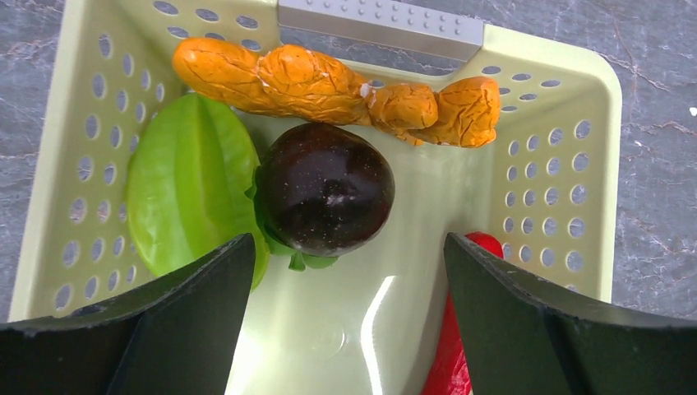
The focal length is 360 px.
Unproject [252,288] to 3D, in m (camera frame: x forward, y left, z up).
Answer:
(0.163, 0.046, -0.041)

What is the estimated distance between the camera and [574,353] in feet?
0.206

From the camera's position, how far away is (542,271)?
0.561ft

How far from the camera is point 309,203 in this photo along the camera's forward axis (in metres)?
0.144

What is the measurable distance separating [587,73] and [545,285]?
4.08 inches

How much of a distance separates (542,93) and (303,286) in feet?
0.514

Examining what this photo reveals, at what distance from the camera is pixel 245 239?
13.8cm

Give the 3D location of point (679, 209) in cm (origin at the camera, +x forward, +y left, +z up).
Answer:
(25.0, -23.1, -0.8)

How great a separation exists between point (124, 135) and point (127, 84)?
0.81 inches

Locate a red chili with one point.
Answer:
(460, 355)

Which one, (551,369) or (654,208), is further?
(654,208)

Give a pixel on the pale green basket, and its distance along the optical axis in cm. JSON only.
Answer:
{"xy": [57, 164], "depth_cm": 10.9}

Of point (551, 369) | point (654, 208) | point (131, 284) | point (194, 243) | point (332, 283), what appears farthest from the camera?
point (654, 208)

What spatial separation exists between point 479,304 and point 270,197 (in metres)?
0.091

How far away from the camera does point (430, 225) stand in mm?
214

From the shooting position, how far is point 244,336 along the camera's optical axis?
192mm

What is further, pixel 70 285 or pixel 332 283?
pixel 332 283

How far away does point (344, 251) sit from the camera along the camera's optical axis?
160 mm

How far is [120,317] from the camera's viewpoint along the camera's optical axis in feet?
0.225
